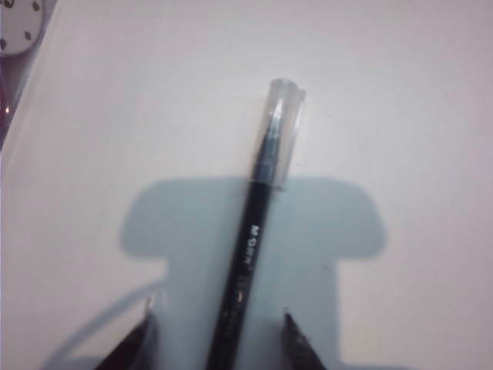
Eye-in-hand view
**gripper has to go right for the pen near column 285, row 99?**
Yes

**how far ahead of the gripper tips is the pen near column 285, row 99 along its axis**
Around 5.9 cm to go.

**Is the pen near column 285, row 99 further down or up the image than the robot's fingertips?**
The pen near column 285, row 99 is further up in the image.

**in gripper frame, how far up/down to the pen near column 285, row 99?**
Move the gripper 4.3 cm up.

